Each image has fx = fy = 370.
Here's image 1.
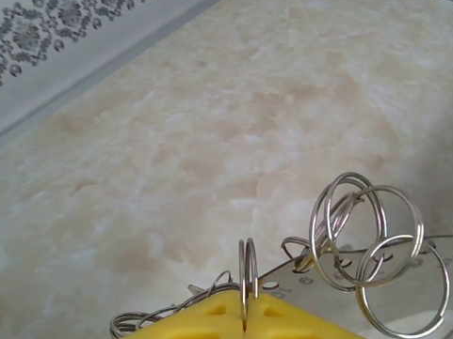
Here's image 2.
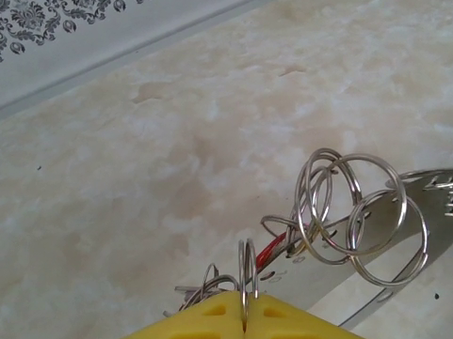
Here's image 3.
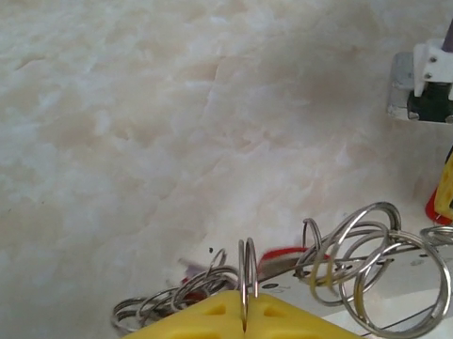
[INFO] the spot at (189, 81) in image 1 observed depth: 47.8 centimeters
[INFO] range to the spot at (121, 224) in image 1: 35.2 centimeters
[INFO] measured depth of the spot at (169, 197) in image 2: 33.8 centimeters
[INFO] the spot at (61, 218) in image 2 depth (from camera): 34.4 centimeters
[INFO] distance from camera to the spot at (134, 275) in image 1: 32.0 centimeters
